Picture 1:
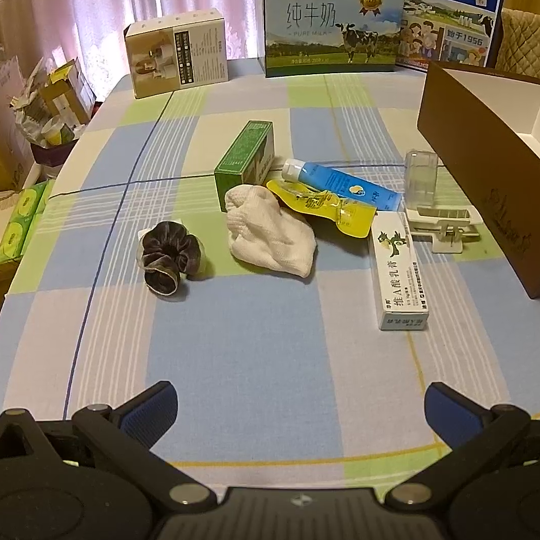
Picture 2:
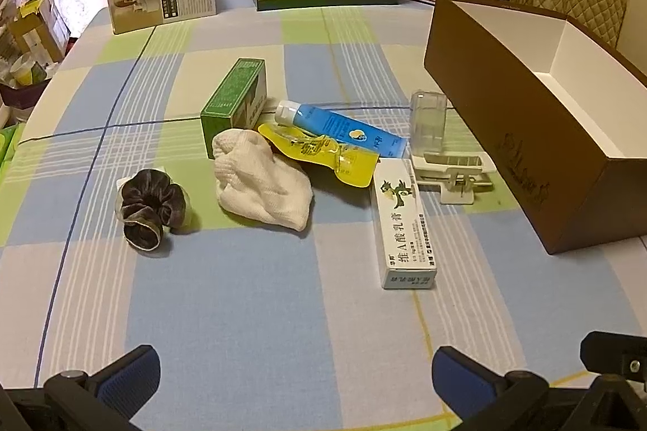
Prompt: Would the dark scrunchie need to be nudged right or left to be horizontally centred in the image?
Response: right

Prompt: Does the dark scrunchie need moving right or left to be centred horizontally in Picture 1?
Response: right

